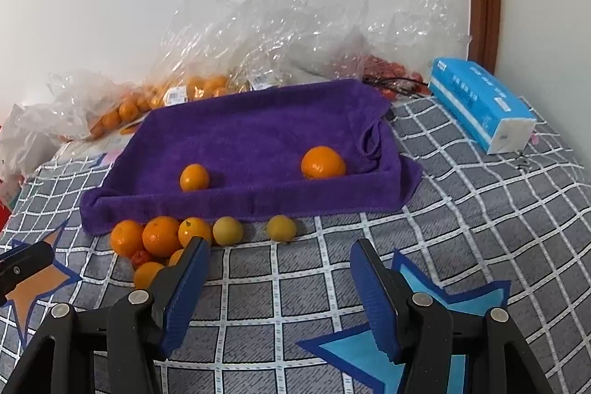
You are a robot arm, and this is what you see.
[request] Give me the depth of the orange at pixel [161, 242]. I need it in m. Just the number.
[reply] 0.235
[request] Can you estimate how wide the yellow fruit at pixel [227, 230] actually is? I need it in m. Just the number.
[reply] 0.028
[request] Can you tell how far the towel at pixel [252, 139] is from the camera? I need it in m. Just the number.
[reply] 0.366
